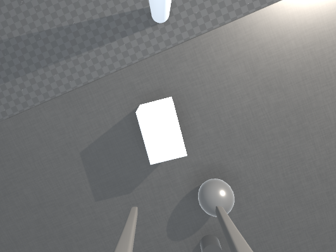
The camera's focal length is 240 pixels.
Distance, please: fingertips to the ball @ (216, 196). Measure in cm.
31.3 cm
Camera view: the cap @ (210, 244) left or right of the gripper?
right
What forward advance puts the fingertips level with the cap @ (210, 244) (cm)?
29.9 cm
